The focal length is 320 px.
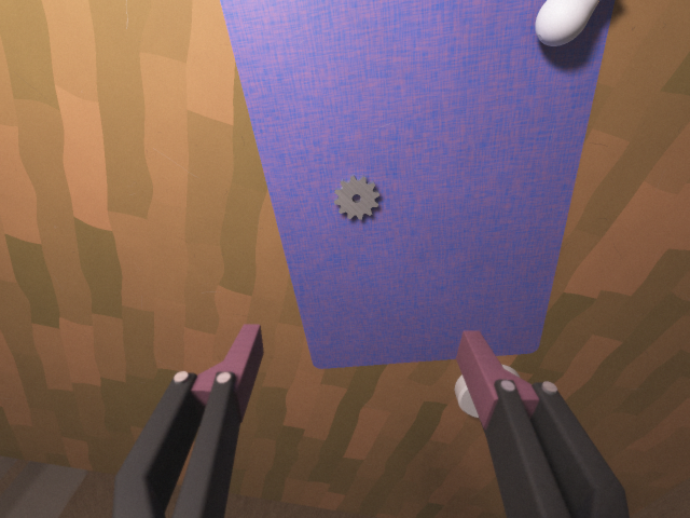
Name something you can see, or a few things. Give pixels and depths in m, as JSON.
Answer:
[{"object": "gear", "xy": [353, 190], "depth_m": 0.312}, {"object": "bulb", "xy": [563, 19], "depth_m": 0.223}]

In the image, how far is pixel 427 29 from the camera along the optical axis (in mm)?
254

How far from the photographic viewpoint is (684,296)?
0.37m

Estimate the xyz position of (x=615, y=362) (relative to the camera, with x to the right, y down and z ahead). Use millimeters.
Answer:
(356, 136, 425)

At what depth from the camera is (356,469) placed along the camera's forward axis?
1.865 feet

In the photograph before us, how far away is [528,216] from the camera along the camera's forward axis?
32.8cm

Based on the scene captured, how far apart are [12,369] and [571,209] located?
747mm

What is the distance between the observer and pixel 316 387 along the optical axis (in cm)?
46.5

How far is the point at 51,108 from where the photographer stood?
0.950ft

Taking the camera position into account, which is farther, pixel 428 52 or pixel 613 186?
pixel 613 186

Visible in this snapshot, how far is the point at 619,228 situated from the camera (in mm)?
332

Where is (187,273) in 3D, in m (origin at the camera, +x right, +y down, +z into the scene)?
(-0.183, 0.017, 0.373)

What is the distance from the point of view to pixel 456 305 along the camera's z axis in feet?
1.26

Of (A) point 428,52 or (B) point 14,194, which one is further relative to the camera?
(B) point 14,194

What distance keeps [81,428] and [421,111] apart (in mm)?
689

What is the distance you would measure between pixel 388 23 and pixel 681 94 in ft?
0.83

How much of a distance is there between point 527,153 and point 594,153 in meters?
0.06

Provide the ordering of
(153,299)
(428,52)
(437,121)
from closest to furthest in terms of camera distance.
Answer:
(428,52) < (437,121) < (153,299)
